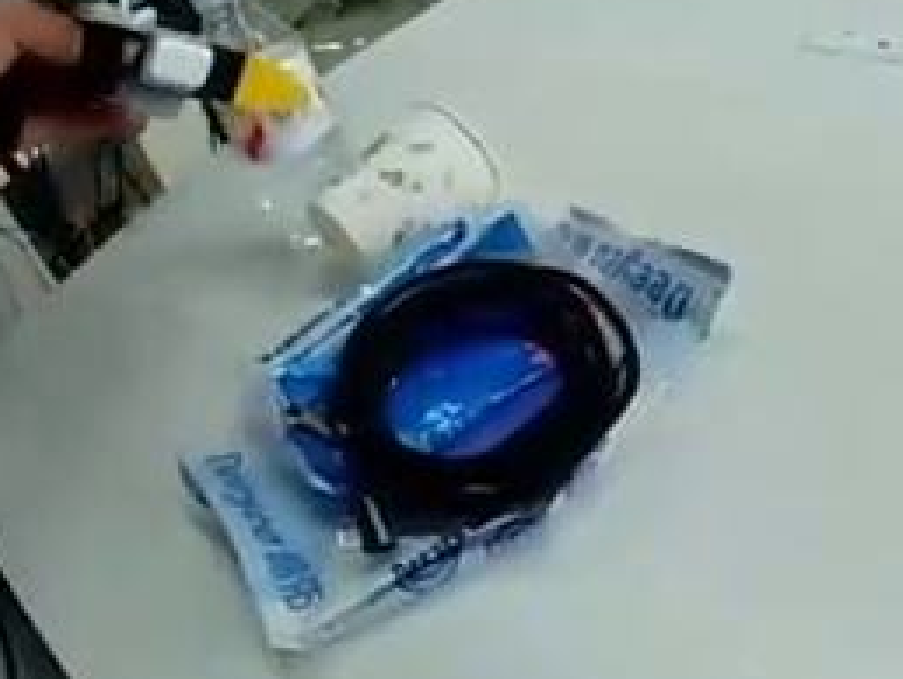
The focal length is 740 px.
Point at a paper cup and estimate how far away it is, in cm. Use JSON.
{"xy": [428, 173], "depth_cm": 34.2}
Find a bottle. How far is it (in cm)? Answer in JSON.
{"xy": [302, 155], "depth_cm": 37.7}
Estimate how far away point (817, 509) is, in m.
0.225
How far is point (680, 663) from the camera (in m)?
0.204
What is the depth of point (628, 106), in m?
0.442
